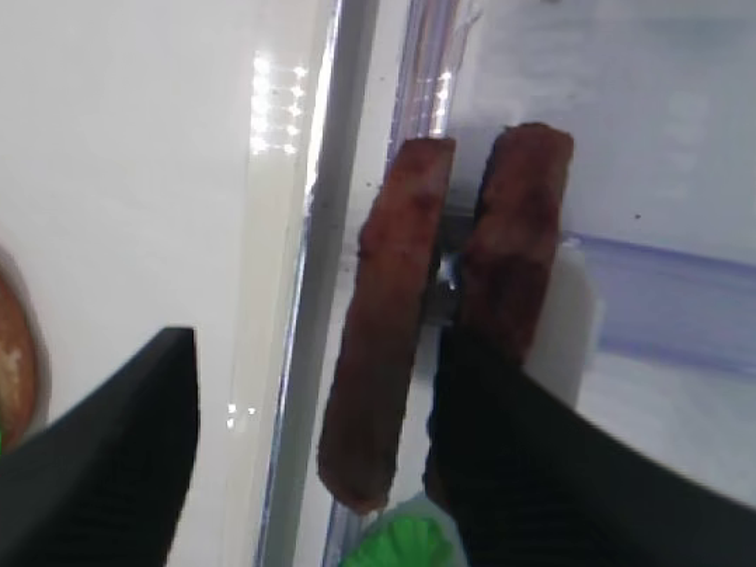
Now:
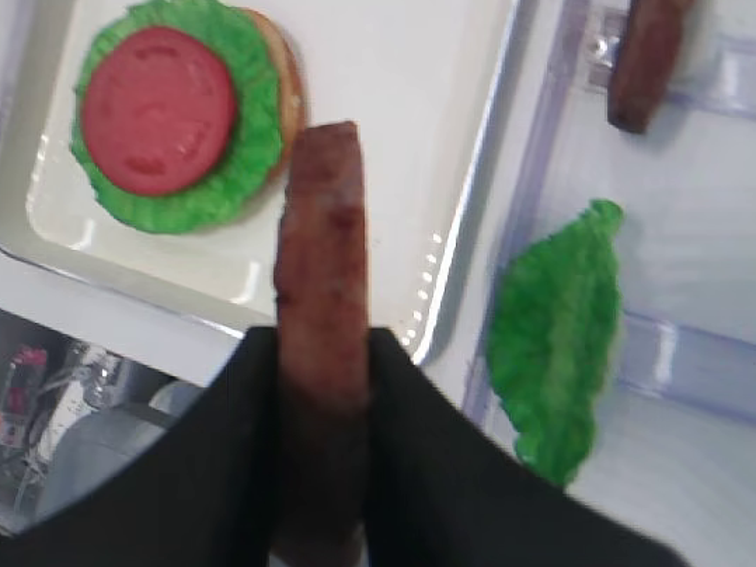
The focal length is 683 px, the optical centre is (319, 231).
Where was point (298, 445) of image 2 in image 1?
moved
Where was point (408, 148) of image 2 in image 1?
hidden
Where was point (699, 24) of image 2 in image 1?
[566, 322]
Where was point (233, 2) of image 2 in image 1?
out of view
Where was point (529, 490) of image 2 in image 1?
on the gripper
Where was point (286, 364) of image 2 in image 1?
on the gripper
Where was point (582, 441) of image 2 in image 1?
out of view
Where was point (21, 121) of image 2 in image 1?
out of view
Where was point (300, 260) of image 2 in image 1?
moved
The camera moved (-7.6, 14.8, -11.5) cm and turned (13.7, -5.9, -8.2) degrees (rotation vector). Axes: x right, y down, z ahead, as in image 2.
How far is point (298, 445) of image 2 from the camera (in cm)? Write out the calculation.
Same point in image 1: it moved, so can't triangulate
Depth by eye ≈ 10.1 cm
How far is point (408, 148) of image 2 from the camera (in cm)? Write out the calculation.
Same point in image 1: hidden, so can't triangulate
Depth by eye ≈ 33.7 cm
